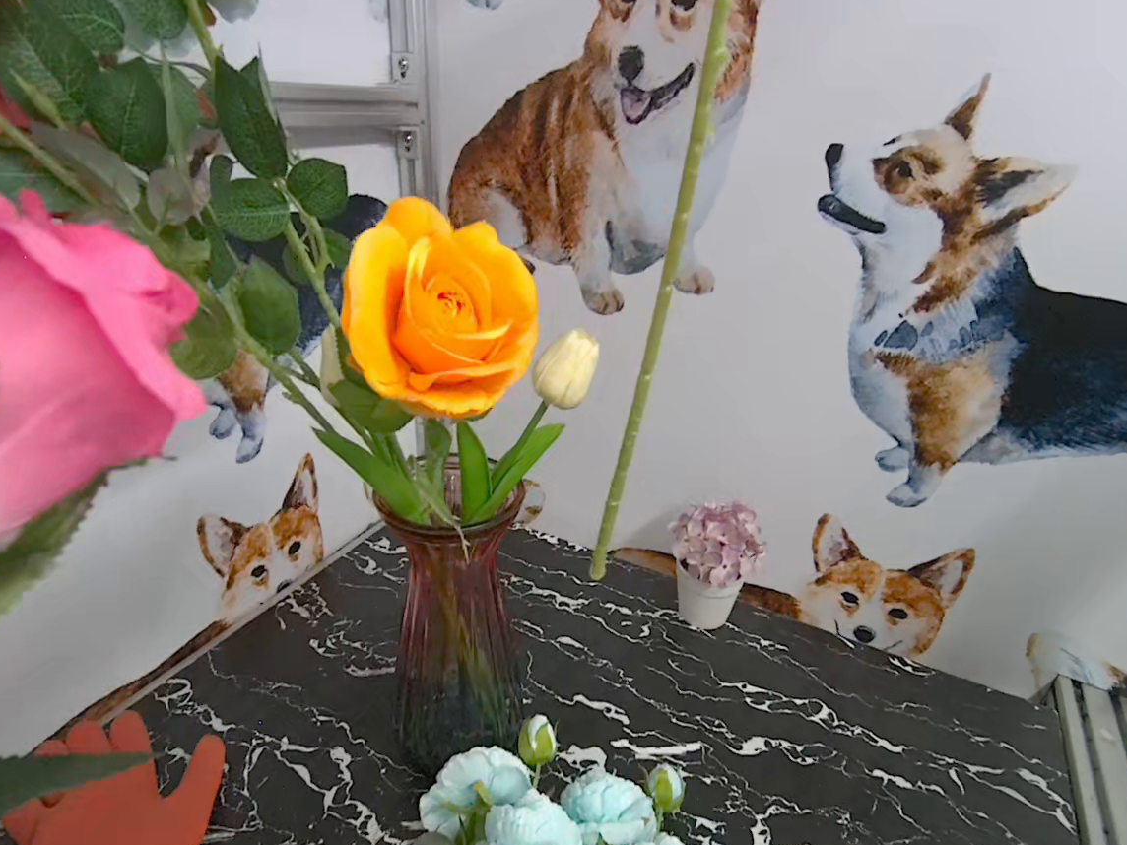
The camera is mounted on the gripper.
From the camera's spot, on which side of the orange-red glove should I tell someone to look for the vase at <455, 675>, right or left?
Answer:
right
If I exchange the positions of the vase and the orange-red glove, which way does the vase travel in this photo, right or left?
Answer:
left
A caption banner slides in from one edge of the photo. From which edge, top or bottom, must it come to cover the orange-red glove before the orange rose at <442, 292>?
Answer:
bottom
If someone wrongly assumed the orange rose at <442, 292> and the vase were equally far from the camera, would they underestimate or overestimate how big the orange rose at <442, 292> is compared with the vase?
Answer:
overestimate
